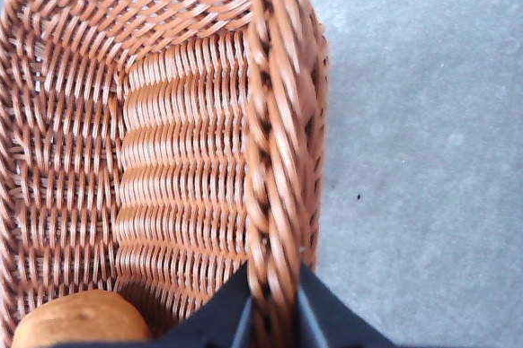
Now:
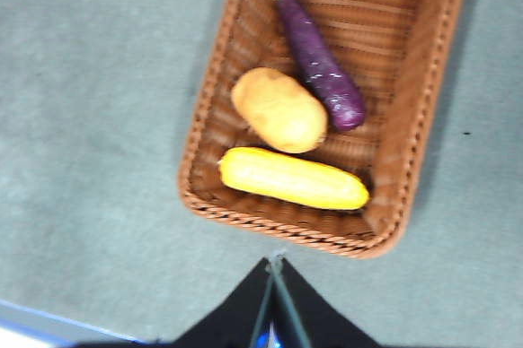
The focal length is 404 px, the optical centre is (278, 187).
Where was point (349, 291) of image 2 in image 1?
out of view
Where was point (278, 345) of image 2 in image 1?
moved
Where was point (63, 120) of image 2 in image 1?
hidden
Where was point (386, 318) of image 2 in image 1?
out of view
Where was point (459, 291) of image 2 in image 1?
out of view
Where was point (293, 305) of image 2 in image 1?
on the gripper
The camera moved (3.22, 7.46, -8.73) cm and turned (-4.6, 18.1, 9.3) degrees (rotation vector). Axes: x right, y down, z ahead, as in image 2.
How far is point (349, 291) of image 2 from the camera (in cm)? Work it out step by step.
Match in image 1: out of view, so can't triangulate
Estimated depth ≈ 37.1 cm
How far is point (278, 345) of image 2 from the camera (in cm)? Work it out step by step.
Match in image 1: it moved, so can't triangulate
Estimated depth ≈ 11.8 cm
